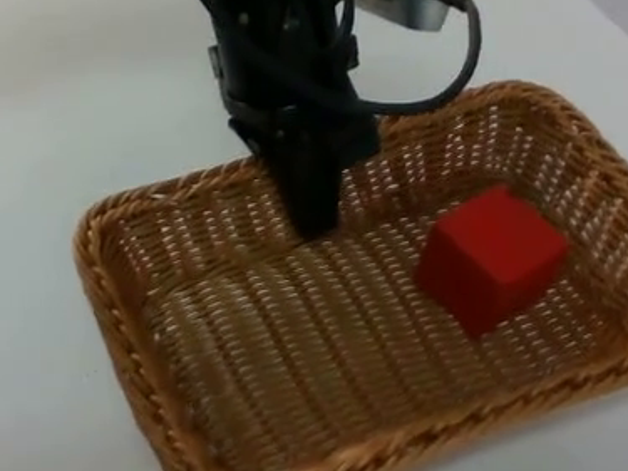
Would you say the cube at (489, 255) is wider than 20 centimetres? No
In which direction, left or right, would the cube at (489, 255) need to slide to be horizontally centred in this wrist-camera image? Left
